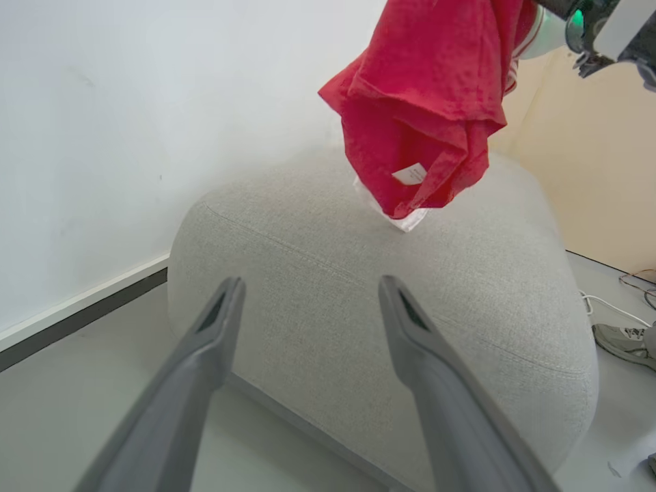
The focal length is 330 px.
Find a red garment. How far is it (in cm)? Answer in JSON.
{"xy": [424, 102], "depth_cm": 26.6}
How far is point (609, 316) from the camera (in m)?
1.070
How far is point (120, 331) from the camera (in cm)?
64.2
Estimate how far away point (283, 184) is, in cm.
48.4
